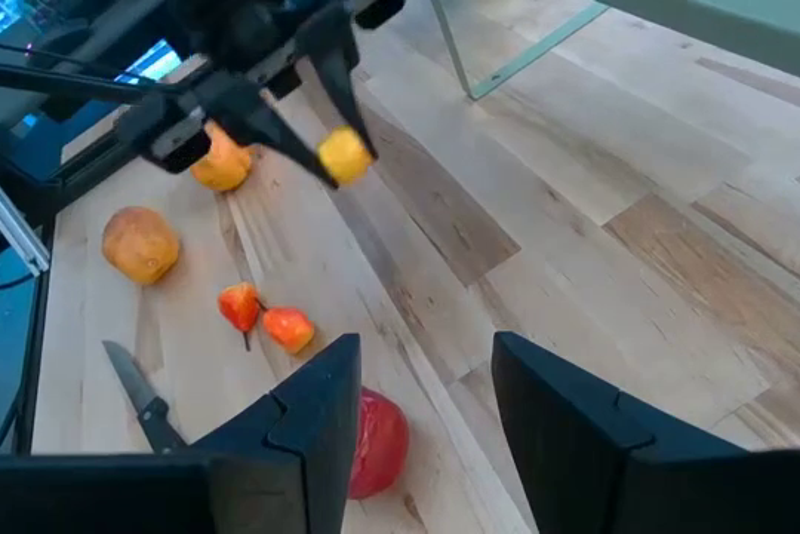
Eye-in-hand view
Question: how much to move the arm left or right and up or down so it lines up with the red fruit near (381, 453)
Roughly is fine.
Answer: Left: 14 millimetres, down: 107 millimetres

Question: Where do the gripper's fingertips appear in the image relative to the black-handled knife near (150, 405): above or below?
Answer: Above

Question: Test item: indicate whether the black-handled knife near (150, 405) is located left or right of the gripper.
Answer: Left

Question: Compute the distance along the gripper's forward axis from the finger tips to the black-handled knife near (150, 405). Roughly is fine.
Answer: 194 millimetres

